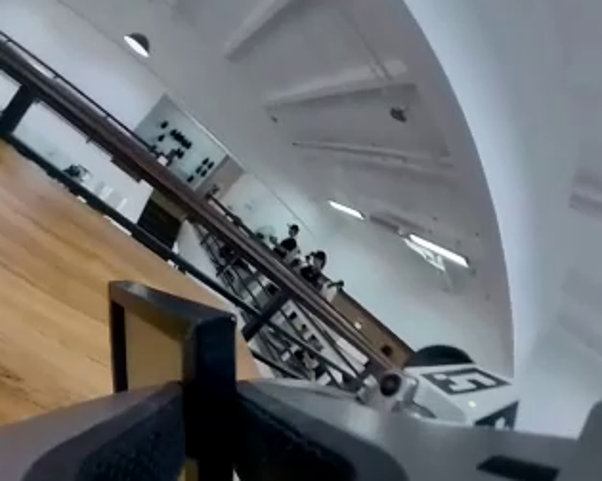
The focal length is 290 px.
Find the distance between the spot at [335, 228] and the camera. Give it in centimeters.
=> 629.7 centimeters.
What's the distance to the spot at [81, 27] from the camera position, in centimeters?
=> 342.6 centimeters.
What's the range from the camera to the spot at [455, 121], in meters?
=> 1.478 meters.
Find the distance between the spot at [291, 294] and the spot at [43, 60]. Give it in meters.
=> 5.977 meters.
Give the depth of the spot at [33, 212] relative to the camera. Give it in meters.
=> 0.404 meters.
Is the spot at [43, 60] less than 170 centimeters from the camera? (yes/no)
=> No.
